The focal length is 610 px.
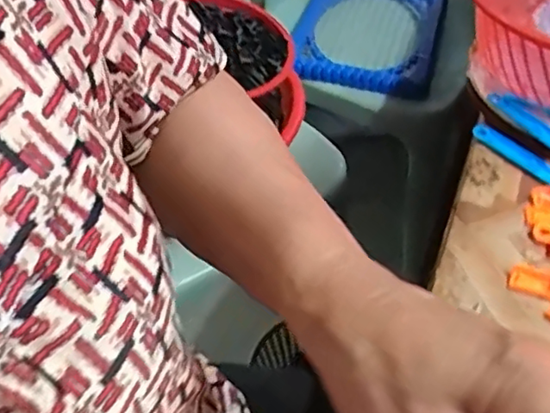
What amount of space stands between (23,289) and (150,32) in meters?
0.151

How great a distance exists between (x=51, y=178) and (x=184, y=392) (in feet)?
0.415

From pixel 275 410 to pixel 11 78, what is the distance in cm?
32.7

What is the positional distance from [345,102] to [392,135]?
9.5 centimetres

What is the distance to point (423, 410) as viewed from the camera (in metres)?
0.187

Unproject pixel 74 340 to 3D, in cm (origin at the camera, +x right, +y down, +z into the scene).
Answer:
(-6.5, 4.4, 20.4)

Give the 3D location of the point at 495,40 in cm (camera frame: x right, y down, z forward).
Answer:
(16.8, -12.6, 45.0)

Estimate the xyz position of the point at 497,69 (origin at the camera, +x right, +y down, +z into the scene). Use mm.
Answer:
(179, -110, 475)

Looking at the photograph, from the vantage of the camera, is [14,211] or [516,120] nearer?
[14,211]

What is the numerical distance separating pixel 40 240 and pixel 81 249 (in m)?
0.016

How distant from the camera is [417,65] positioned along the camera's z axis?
38.19 inches

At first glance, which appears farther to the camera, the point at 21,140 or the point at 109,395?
the point at 109,395

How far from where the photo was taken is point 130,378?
0.228 metres

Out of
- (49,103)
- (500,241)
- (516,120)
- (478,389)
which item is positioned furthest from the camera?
(516,120)

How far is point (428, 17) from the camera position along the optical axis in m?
1.097

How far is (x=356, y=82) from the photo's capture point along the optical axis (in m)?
0.972

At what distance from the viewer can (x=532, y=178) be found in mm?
429

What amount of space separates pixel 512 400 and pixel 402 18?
1.065 m

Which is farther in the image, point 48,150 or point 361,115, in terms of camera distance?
point 361,115

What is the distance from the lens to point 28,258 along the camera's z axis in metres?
0.192

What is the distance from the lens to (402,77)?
97.5cm

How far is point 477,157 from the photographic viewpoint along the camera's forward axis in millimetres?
440

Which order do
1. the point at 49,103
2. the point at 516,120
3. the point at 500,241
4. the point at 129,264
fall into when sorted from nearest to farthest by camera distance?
1. the point at 49,103
2. the point at 129,264
3. the point at 500,241
4. the point at 516,120
